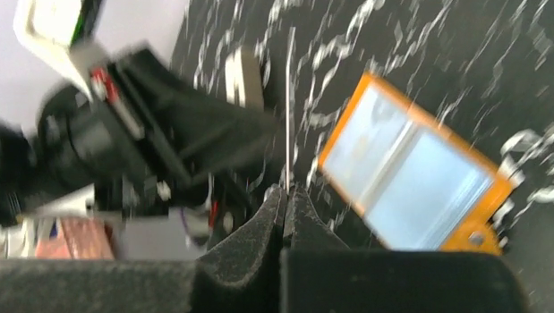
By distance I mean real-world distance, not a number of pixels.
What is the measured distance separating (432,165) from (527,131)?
0.067 meters

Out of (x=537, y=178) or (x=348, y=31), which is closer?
(x=537, y=178)

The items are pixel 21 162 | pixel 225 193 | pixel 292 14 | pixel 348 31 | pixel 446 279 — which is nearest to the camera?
pixel 446 279

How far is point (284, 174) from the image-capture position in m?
0.435

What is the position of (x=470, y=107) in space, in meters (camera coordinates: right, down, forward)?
(0.141, -0.036, 0.271)

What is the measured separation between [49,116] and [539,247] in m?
0.341

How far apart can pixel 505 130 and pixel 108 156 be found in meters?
0.275

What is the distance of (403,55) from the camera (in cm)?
31.9

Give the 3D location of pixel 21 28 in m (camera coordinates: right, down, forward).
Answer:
(-0.157, -0.079, 0.249)

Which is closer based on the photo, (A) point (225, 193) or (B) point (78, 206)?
(B) point (78, 206)

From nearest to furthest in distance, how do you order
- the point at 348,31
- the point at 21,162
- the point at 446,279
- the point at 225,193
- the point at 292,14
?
the point at 446,279, the point at 21,162, the point at 348,31, the point at 292,14, the point at 225,193

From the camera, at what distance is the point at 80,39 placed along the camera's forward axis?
262 mm

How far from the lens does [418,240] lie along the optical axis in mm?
288

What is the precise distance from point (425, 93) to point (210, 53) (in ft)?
1.219

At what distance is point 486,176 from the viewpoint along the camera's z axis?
25.3 centimetres

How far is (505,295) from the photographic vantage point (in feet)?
0.099

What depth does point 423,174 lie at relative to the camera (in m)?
0.287

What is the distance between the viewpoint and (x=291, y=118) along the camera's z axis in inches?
16.91

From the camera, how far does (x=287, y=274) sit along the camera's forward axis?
33mm

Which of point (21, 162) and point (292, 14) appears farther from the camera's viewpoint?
point (292, 14)

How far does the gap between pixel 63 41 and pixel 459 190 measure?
0.279 meters

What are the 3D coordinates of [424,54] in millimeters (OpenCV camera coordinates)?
(120, -83, 303)

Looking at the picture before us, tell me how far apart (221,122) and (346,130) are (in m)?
0.122
